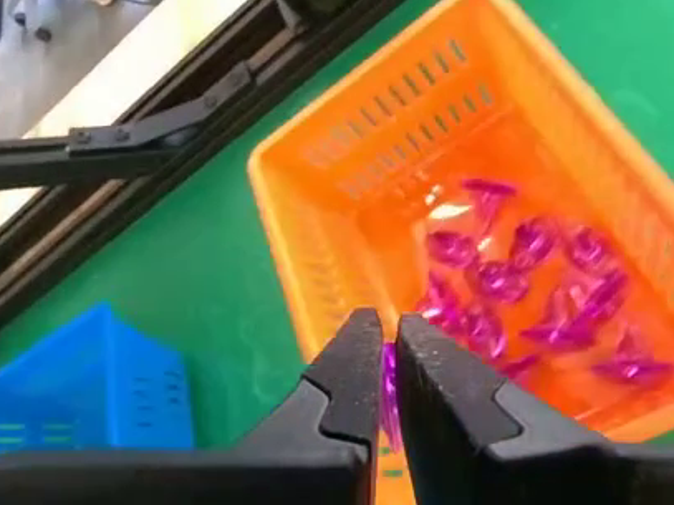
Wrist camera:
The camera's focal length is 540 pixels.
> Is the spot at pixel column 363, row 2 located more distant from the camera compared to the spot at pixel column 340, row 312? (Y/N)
Y
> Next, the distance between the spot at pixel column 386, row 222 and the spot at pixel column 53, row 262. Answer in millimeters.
Roughly 244 millimeters
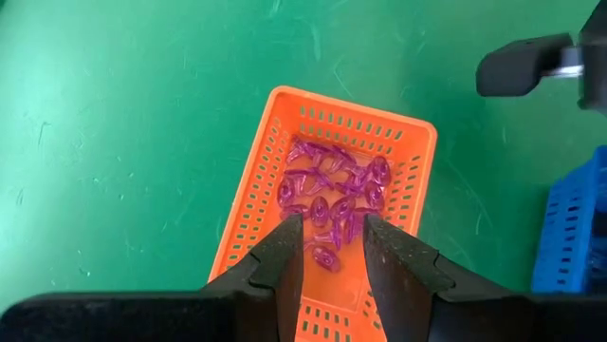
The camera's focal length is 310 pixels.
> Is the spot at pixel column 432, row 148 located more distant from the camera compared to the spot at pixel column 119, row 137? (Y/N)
N
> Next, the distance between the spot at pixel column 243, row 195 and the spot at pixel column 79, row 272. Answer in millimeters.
Roughly 168 millimeters
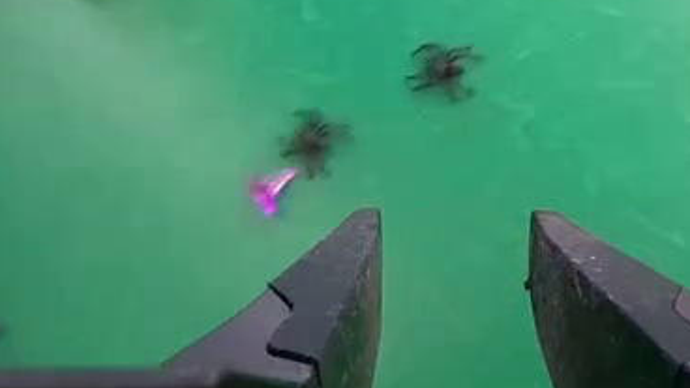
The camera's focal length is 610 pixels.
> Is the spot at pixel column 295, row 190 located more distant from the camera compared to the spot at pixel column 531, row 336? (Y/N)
Y
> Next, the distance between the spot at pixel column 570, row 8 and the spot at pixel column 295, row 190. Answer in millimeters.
Roughly 152 millimeters
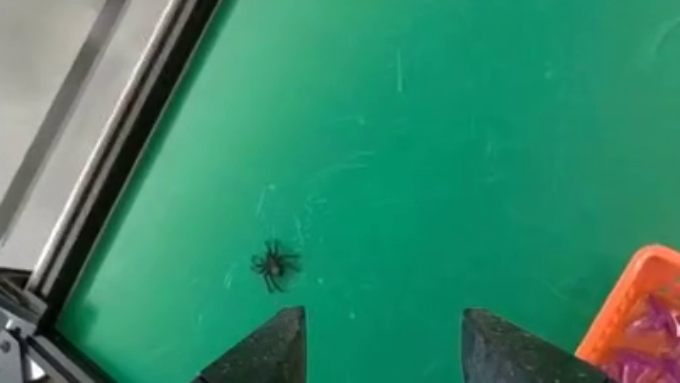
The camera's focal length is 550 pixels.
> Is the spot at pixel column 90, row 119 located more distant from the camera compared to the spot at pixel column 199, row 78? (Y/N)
Y
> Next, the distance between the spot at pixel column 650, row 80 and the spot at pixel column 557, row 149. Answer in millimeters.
Roughly 57 millimeters
